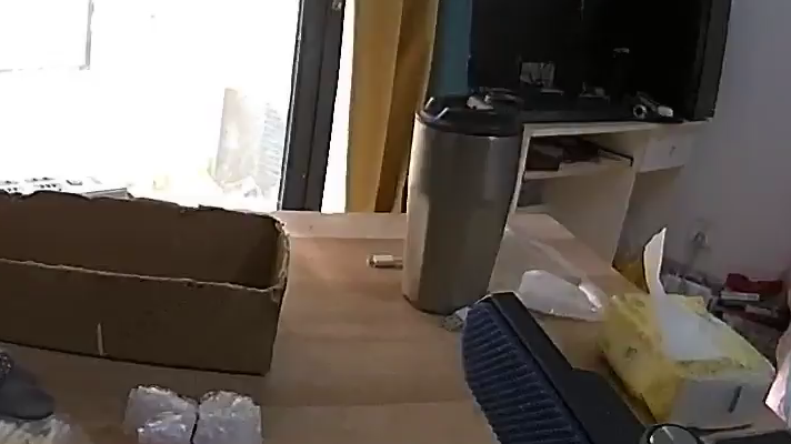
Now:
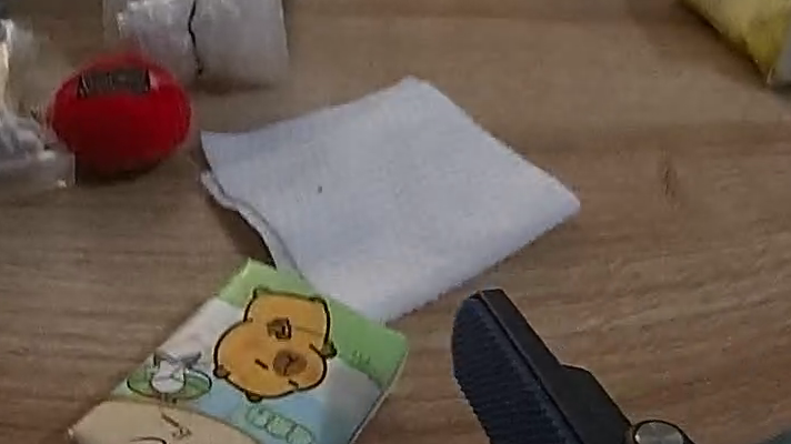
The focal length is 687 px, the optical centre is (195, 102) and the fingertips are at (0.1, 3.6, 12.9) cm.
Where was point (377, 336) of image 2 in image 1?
out of view
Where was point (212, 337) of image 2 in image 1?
out of view
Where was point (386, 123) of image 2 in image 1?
out of view
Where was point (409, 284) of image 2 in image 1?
out of view
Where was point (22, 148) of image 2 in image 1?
out of view
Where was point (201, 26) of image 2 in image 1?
[200, 440]
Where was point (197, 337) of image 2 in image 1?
out of view
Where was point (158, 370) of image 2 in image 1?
out of view
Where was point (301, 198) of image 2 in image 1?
out of view
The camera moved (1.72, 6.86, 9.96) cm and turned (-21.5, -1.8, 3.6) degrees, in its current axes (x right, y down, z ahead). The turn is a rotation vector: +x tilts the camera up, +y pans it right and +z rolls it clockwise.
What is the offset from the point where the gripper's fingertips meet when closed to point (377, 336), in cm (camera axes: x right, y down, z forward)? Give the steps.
In image 1: out of view, so can't triangulate
Estimated depth ≈ 14.3 cm
Right of the camera ≈ 4.1 cm
Down from the camera ≈ 5.2 cm
Offset = (right, down, depth) − fingertips = (4.1, 5.2, 14.3) − (0.1, 3.6, 12.9) = (4.0, 1.6, 1.4) cm
Is that point where the fingertips would close? no
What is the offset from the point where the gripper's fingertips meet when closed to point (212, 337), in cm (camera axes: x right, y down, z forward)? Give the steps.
In image 1: out of view, so can't triangulate
Estimated depth ≈ 14.2 cm
Right of the camera ≈ 0.4 cm
Down from the camera ≈ 5.1 cm
Offset = (right, down, depth) − fingertips = (0.4, 5.1, 14.2) − (0.1, 3.6, 12.9) = (0.3, 1.5, 1.3) cm
Is that point where the fingertips would close? maybe
